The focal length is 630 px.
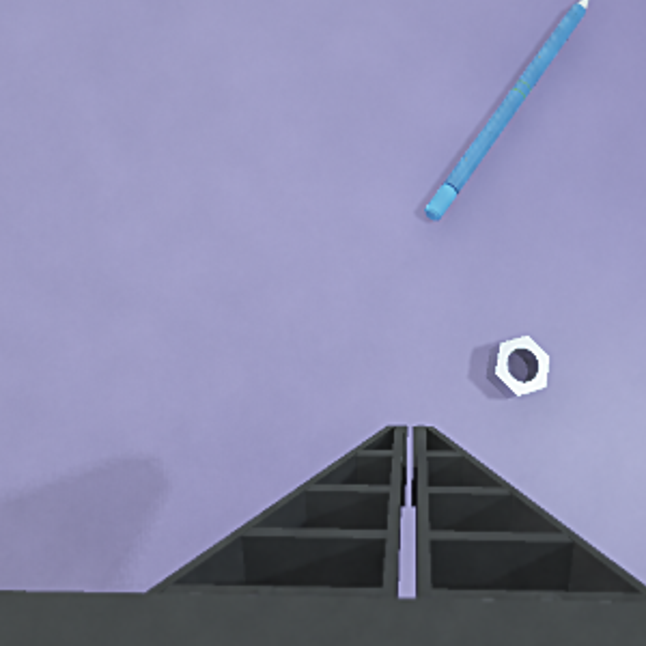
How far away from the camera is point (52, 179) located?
226mm

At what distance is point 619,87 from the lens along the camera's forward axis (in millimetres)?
266

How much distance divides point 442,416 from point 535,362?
1.54 inches

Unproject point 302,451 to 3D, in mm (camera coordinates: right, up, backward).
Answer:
(-6, -42, -214)

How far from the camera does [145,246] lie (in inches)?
8.83

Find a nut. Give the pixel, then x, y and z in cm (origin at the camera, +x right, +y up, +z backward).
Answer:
(530, 360), at (7.6, -1.4, -22.6)

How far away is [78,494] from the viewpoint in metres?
0.20

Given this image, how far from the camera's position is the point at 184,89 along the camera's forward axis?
240 millimetres

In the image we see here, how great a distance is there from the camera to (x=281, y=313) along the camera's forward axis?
22.4 cm

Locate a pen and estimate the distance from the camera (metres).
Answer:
(504, 113), 0.247 metres

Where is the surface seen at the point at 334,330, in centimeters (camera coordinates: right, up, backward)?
(0.5, -0.2, -22.5)

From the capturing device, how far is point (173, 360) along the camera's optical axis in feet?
0.71

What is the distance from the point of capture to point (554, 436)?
0.739 ft
